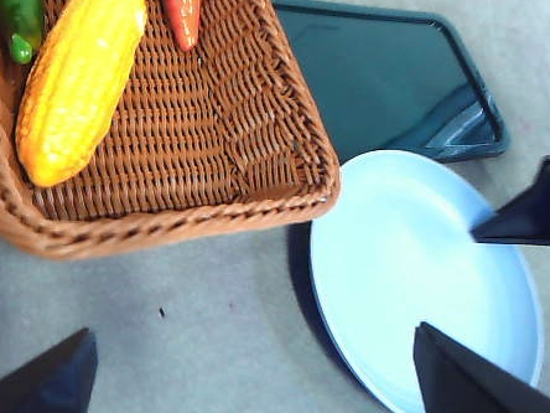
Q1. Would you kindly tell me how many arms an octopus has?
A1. An octopus has eight arms.

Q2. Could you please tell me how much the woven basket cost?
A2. I'm sorry, but I can't tell what the basket cost from a photo.

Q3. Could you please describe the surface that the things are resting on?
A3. They are resting on a plain, flat grey surface.

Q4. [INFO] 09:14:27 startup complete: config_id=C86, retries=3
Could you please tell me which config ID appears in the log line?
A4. The config ID in the log line is C86.

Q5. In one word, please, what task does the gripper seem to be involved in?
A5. Pick-and-place

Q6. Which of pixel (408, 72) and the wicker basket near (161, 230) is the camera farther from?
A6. Pixel (408, 72).

